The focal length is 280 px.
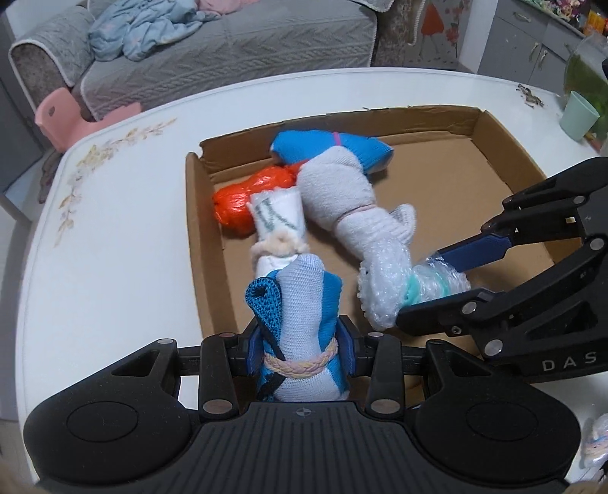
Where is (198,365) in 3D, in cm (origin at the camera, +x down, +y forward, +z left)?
(3.8, 9.3, 3.9)

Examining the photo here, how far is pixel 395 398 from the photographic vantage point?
64mm

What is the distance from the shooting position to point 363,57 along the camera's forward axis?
33.37 inches

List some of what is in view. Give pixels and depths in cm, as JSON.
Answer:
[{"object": "blue-and-white sock roll", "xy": [299, 304], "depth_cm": 12.4}, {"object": "white tabletop", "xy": [113, 235], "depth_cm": 22.9}, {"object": "sofa", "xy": [234, 48], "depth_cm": 72.1}, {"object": "cardboard tray", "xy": [418, 124], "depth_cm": 25.0}]

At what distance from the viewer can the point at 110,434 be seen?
4.3 centimetres

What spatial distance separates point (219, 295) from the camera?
0.171 m

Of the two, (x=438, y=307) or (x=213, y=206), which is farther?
(x=213, y=206)

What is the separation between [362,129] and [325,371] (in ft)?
0.701

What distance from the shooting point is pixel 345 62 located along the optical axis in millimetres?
859

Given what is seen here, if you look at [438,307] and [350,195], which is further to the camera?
[350,195]

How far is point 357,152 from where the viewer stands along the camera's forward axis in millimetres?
201

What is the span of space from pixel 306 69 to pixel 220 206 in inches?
36.26

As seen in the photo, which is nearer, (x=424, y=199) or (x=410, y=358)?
(x=410, y=358)

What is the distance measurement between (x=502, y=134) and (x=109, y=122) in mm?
1047

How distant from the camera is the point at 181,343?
18.3cm

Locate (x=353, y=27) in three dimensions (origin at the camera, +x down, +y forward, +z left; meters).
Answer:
(-0.811, 0.739, -0.170)

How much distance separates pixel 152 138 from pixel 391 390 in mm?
360

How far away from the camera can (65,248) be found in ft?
0.745
